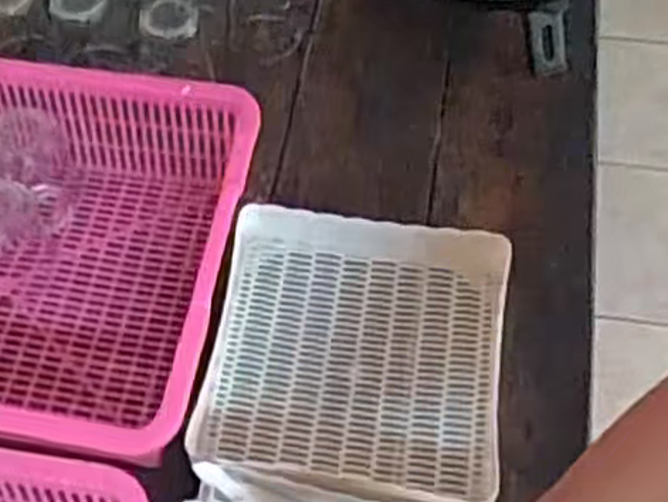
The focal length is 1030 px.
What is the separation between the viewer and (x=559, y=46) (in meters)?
0.93

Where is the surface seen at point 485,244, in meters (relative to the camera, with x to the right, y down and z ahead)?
(0.116, -0.006, 0.808)

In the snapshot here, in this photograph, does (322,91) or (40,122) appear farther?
(322,91)

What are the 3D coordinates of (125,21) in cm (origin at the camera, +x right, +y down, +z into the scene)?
(-19.5, -21.4, 93.4)

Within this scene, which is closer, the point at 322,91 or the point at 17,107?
the point at 17,107

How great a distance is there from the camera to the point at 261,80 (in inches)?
39.04

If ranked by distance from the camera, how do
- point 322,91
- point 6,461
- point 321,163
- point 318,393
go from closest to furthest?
point 6,461 → point 318,393 → point 321,163 → point 322,91

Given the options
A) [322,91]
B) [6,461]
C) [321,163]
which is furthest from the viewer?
[322,91]

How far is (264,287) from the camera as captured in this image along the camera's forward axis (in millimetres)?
828

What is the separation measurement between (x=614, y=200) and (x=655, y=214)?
6.9 centimetres

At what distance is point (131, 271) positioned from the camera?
2.767ft

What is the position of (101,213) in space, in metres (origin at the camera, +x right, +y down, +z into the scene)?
(-0.200, -0.032, 0.870)

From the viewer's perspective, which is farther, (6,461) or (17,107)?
(17,107)

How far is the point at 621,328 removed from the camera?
5.228 ft

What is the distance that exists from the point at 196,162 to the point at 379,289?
7.34 inches

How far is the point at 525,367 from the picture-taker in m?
0.80

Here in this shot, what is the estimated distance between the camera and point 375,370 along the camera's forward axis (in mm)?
803

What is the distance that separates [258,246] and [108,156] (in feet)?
0.53

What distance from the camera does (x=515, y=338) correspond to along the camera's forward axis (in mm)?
806

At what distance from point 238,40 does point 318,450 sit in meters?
0.41

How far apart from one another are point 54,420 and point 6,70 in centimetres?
31.5

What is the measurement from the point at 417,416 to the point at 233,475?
15.5 centimetres

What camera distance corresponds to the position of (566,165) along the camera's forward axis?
35.57 inches
